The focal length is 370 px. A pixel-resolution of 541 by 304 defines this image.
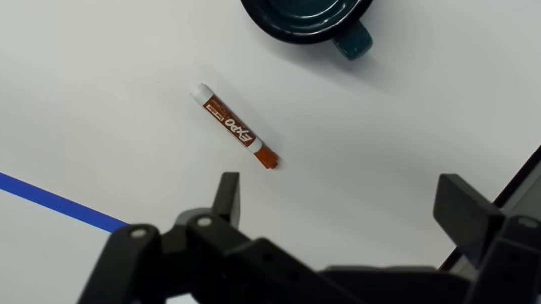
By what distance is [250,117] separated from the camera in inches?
15.46

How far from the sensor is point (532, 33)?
344 millimetres

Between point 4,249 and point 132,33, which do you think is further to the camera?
point 4,249

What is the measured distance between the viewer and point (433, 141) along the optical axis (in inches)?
15.51

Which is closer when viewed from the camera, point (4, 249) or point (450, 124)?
point (450, 124)

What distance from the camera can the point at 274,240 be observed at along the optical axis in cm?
45.9

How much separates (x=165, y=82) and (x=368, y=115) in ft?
0.709

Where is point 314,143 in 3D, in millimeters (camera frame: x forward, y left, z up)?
(401, -48, 9)

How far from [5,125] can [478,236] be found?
0.474 meters

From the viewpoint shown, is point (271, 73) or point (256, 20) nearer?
point (256, 20)

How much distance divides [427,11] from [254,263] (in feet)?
1.092

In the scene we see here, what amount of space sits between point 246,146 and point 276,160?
3.8 centimetres

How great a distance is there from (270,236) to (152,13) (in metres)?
0.286

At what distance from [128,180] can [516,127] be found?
1.418 feet

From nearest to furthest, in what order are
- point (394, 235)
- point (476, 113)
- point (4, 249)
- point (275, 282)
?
point (275, 282)
point (476, 113)
point (394, 235)
point (4, 249)

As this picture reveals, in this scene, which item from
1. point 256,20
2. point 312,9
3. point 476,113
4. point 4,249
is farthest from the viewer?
point 4,249

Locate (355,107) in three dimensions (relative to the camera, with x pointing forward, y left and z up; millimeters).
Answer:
(383, -88, 46)

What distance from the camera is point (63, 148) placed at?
421mm

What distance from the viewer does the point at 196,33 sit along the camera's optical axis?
14.15 inches

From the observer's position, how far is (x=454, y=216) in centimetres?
14.4

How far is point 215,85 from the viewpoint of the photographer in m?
0.380

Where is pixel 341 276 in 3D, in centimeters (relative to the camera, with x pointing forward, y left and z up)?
(9.5, -1.8, -3.2)

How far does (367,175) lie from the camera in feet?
1.359
